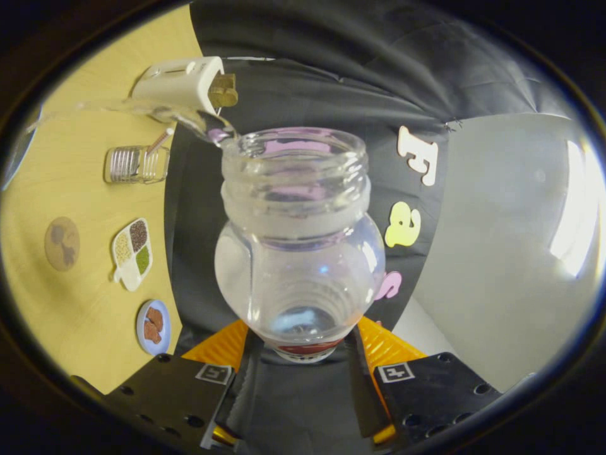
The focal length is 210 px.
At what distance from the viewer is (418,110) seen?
84.7 cm

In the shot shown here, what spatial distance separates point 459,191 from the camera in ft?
3.383

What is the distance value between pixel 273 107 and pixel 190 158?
0.402 metres

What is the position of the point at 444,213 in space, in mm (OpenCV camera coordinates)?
(948, -120, 1154)

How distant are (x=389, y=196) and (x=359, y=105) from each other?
1.726 feet

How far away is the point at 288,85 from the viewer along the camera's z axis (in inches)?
27.47

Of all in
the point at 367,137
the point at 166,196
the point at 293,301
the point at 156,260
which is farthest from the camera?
the point at 367,137

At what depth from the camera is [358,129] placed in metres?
0.811

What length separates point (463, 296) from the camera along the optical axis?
3.179ft

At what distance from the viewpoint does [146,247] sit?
0.425 metres

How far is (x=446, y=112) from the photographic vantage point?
792mm

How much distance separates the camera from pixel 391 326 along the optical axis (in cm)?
105.8

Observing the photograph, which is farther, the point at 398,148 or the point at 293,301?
the point at 398,148

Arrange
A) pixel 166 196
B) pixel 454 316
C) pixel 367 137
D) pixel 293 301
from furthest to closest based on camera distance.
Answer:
pixel 454 316, pixel 367 137, pixel 166 196, pixel 293 301

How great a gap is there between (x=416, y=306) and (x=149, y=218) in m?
1.697

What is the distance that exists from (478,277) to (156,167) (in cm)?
155.6

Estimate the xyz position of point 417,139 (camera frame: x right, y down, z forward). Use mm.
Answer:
(613, -551, 901)

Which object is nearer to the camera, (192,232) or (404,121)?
(192,232)

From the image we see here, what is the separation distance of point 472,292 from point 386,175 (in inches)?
39.62

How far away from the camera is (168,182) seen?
63.2 centimetres

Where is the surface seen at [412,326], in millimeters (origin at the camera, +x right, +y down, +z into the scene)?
(776, 796, 1158)

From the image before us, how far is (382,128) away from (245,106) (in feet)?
2.079

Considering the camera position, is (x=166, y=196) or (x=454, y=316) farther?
(x=454, y=316)
